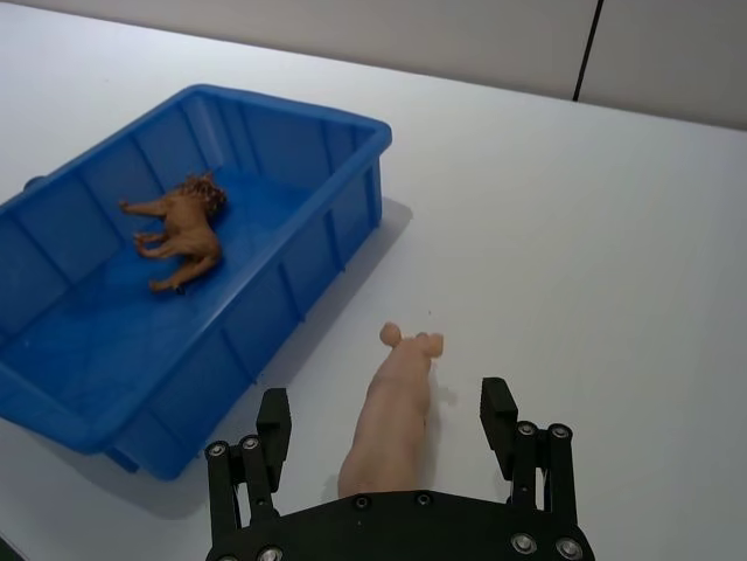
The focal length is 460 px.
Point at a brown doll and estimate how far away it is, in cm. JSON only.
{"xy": [382, 462], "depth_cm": 17.4}
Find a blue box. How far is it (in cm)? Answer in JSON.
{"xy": [120, 371], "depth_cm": 26.6}
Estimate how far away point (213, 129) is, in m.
0.370
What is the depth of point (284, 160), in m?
0.354
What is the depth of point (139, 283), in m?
0.310
